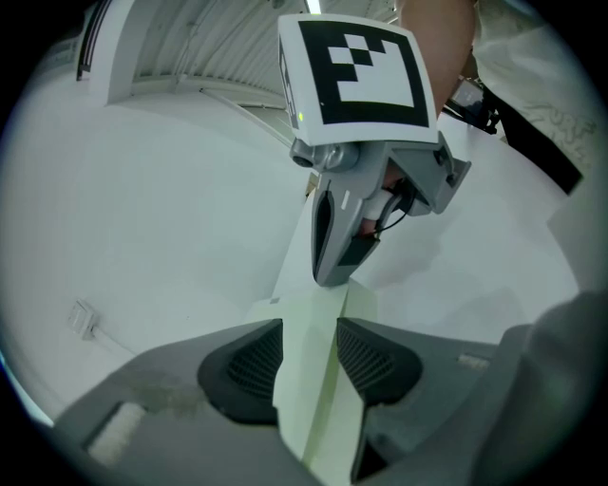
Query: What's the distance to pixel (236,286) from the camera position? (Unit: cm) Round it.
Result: about 45 cm
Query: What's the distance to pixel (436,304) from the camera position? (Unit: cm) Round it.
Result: about 13 cm
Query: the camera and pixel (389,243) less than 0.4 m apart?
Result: yes
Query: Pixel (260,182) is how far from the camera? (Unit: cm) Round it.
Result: about 79 cm
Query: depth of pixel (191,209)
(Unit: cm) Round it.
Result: about 46 cm
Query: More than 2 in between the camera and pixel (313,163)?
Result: yes
